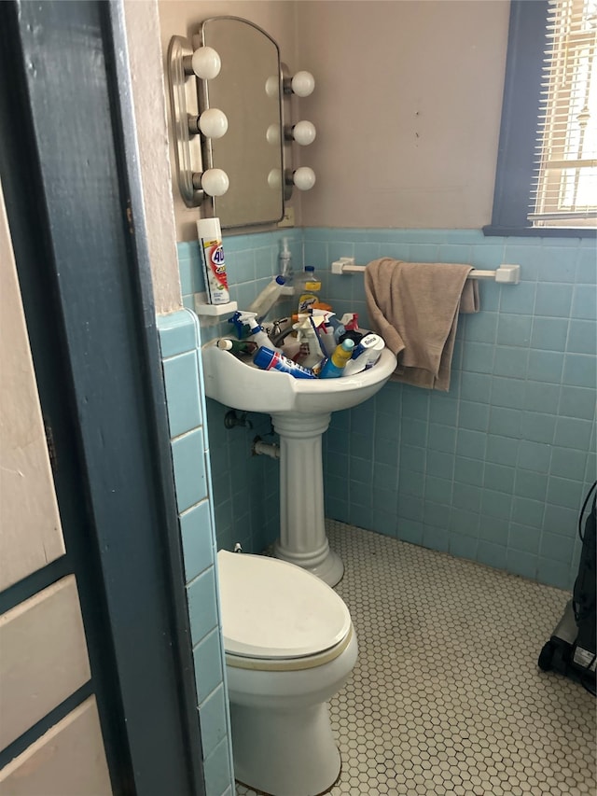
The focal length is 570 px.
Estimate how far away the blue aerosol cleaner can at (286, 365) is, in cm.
164.0
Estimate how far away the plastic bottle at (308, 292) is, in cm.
200.8
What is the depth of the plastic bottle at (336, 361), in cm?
169.2
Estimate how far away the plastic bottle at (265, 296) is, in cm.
192.2
